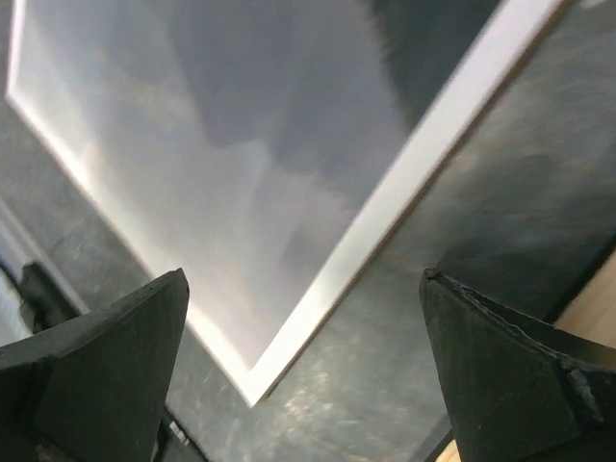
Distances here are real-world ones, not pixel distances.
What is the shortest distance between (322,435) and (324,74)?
165mm

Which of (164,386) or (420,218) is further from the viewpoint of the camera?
(420,218)

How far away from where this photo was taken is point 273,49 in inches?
6.80

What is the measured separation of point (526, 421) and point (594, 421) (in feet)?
0.067

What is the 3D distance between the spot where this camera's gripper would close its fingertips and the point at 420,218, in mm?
48

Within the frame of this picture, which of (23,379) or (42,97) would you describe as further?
(42,97)

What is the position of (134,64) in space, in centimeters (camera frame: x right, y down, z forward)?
(-9.5, -9.1, 22.6)

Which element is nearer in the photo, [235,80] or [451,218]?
[451,218]

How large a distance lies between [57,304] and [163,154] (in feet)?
0.625

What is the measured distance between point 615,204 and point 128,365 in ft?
0.450

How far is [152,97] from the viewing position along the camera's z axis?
22.2 cm

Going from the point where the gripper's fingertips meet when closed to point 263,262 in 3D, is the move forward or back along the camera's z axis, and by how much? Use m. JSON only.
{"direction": "forward", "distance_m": 0.051}

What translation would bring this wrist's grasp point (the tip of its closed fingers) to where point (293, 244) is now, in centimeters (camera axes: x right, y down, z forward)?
(-0.5, -1.1, 3.8)

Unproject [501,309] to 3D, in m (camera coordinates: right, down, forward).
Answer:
(0.048, 0.019, 0.103)

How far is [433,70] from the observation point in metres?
0.138

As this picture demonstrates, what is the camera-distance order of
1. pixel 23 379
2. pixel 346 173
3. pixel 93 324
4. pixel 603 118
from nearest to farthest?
pixel 23 379
pixel 93 324
pixel 603 118
pixel 346 173

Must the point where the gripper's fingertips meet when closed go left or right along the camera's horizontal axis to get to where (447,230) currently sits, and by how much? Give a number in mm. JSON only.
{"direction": "right", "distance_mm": 51}

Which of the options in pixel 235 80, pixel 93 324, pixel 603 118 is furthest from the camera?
pixel 235 80

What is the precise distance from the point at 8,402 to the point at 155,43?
198 mm

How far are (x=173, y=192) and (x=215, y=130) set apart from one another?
0.050 m

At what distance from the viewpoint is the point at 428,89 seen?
14.0 cm

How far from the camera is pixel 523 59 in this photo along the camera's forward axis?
0.402 ft

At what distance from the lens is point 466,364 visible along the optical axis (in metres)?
0.107

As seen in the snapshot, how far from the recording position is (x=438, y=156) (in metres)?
0.143

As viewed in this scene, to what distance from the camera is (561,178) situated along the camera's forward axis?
0.123 metres

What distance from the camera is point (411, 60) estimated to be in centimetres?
14.1

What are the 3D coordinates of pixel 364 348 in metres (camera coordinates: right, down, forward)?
(0.024, 0.050, 0.177)
